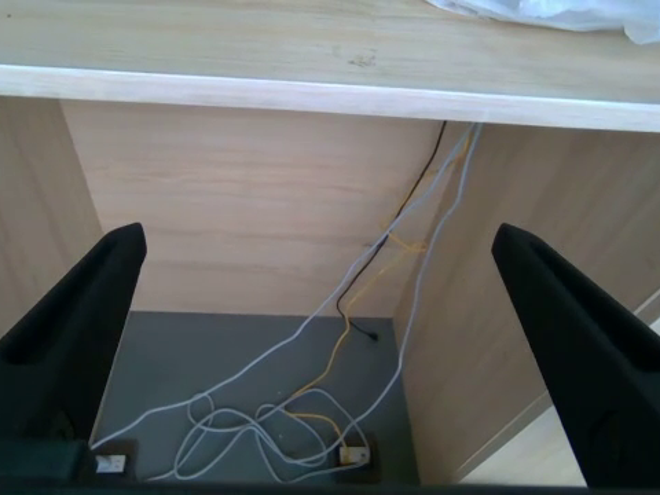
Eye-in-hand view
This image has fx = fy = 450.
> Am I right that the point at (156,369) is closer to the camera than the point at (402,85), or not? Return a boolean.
False
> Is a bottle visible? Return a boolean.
False
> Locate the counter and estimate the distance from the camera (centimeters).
(194,40), 32.5 centimeters
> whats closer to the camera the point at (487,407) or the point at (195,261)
The point at (487,407).
